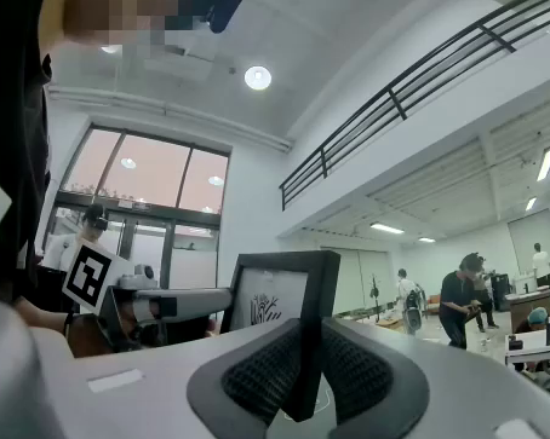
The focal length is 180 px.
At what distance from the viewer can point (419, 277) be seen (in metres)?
5.370

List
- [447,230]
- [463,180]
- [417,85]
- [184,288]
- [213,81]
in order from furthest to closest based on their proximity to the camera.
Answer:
[447,230] → [213,81] → [184,288] → [463,180] → [417,85]

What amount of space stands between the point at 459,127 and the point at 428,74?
1.106m

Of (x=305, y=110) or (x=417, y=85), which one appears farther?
(x=305, y=110)

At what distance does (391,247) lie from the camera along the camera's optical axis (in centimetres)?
616.9

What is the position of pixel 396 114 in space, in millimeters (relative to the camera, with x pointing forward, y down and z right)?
(1843, -1392, 1486)

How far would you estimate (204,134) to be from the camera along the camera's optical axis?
417.7 cm

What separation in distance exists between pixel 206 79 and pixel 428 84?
4.105 m

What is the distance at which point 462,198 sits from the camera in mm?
2615

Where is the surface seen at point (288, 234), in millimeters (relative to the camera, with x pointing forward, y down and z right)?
(3948, 315, 295)

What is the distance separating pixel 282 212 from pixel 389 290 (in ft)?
16.419

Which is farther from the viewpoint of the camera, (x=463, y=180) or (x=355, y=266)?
(x=355, y=266)

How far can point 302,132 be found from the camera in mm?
4466

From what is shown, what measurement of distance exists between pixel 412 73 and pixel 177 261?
16.361ft

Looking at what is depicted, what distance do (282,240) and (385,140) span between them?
3.026 metres

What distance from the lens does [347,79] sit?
3.028 m

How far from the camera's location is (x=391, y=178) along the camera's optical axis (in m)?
1.901

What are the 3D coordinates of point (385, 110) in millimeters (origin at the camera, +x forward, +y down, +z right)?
(2045, -1556, 1463)

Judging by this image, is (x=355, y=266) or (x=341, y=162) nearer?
(x=341, y=162)

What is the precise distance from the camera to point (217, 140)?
14.129 feet

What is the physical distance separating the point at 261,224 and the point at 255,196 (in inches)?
26.88

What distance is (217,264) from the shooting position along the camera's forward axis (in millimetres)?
3616

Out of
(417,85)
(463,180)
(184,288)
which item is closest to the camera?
(417,85)
